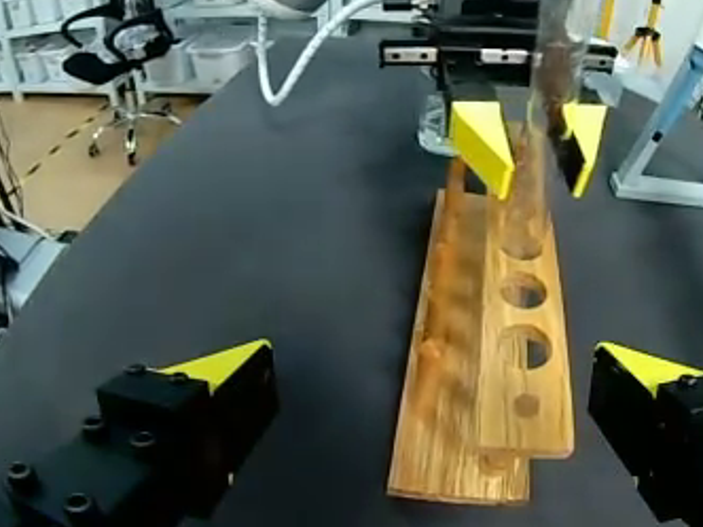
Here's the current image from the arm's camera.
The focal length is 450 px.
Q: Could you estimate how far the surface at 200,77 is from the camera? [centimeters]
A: It's about 205.3 cm away.
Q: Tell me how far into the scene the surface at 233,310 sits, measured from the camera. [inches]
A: The depth is 11.5 in.
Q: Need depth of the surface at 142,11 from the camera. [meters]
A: About 1.579 m.
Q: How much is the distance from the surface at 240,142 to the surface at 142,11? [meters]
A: Straight line: 1.680 m.
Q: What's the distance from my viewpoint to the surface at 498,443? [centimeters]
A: It's roughly 13.7 cm from the lens.
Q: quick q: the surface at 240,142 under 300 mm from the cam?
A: no
